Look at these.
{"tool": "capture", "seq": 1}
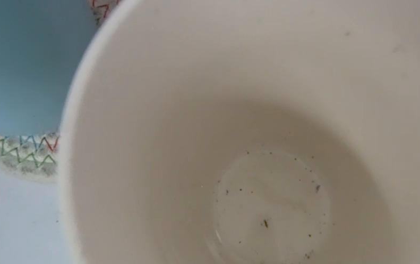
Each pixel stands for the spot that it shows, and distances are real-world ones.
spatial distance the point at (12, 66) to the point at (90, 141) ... 69 mm.
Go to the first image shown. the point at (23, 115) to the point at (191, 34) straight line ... 95 mm.
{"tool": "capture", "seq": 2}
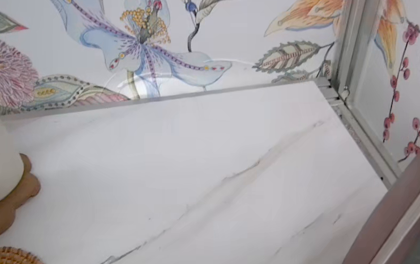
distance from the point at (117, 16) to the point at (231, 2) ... 143 mm.
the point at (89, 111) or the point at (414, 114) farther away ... The point at (89, 111).
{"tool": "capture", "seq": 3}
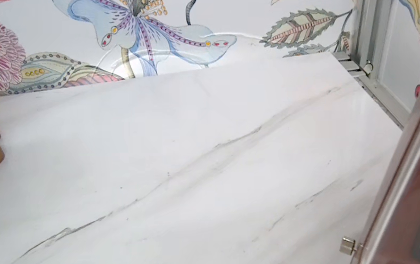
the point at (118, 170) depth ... 312 mm.
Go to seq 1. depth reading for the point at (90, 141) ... 69 mm.
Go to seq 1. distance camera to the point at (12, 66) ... 124 mm.
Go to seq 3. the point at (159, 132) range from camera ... 350 mm.
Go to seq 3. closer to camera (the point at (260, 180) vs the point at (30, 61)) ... The point at (260, 180).
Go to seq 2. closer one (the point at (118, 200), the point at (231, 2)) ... The point at (118, 200).
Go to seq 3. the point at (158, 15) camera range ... 473 mm.
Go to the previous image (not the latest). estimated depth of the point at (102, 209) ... 364 mm.
